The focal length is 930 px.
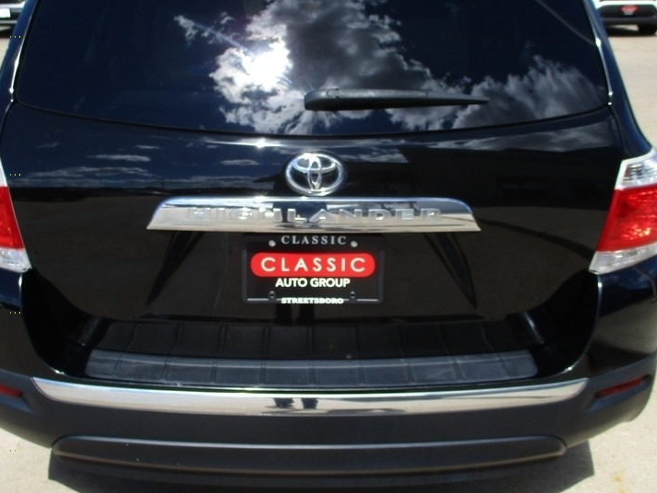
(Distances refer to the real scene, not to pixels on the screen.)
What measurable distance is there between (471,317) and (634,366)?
52 centimetres

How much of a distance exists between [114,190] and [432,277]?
34.9 inches

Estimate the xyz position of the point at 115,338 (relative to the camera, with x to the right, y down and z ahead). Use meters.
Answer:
(-0.59, 0.25, 2.56)

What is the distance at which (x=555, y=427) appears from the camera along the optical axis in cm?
261

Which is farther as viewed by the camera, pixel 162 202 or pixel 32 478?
pixel 32 478

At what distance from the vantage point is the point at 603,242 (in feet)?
8.51

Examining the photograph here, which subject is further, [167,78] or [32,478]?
[32,478]

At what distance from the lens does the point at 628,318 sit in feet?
8.70

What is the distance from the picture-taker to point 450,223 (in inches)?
96.7

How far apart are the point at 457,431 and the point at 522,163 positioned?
739mm

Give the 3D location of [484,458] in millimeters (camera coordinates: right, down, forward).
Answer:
(425, 578, 2570)

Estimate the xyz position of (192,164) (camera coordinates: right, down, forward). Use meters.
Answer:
(-0.36, -0.22, 2.41)

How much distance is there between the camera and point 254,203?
2404mm

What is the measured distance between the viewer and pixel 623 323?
8.67 ft

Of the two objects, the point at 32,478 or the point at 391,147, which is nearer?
the point at 391,147

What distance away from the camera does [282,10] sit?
257 centimetres

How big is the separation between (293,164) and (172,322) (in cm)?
56

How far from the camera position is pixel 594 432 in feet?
9.00

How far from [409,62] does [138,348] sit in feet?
3.56

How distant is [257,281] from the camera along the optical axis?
2492mm

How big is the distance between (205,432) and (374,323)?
0.54m
